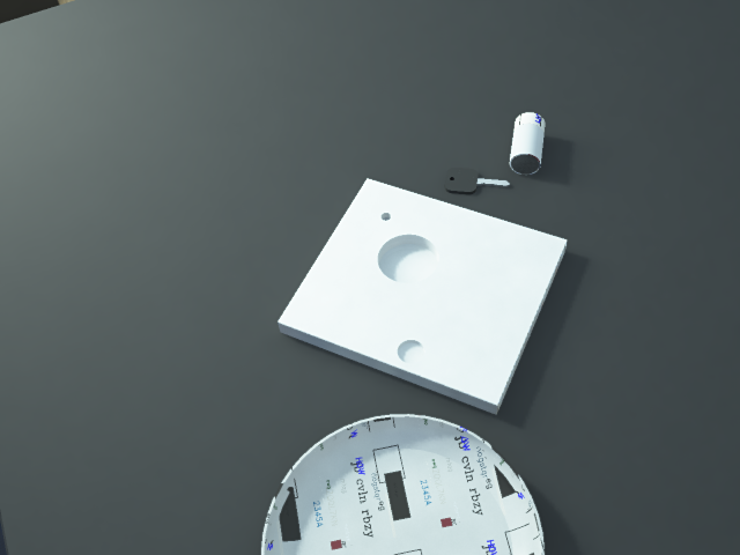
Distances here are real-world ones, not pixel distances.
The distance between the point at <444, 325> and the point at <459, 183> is 15 cm.
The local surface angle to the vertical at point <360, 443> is 57 deg.
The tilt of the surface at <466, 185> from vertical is 88 deg.
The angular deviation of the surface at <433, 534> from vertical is 90 deg.
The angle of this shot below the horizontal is 54 deg.
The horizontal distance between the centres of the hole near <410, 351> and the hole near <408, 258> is 8 cm.
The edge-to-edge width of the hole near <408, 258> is 5 cm.
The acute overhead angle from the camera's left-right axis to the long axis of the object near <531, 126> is 79 deg.
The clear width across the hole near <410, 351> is 2 cm.
